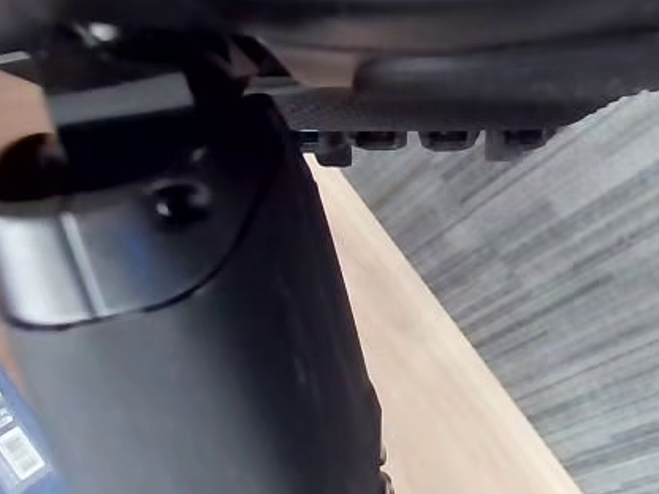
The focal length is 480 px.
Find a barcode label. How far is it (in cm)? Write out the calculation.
Position in the image: (13, 444)
Edge pixels: (4, 433), (34, 474)
Size in the image = sqrt((34 - 4)**2 + (474 - 433)**2) = 51 px
True size ~ 2.4 cm
Depth = focal length * true size / size in the image = 480 * 2.4 / 51 = 22.6 cm
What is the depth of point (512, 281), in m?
0.668
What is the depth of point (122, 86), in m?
0.050
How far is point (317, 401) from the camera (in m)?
0.065
